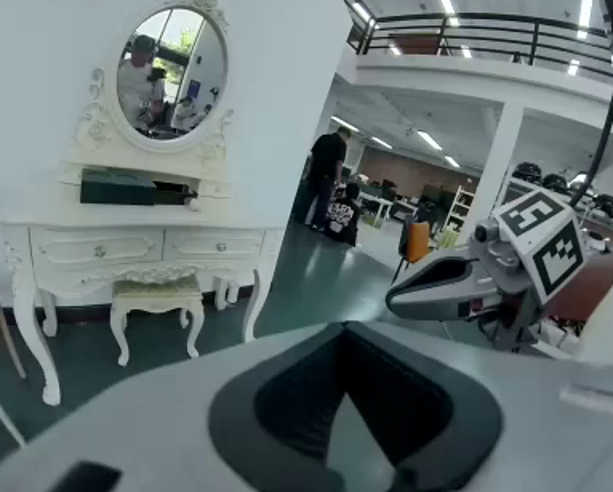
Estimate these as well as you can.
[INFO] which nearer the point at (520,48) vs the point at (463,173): The point at (520,48).
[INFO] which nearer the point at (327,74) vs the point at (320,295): The point at (327,74).
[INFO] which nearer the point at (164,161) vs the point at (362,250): The point at (164,161).
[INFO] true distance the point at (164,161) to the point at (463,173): 6.1 m.
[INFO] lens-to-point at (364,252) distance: 3.7 m.
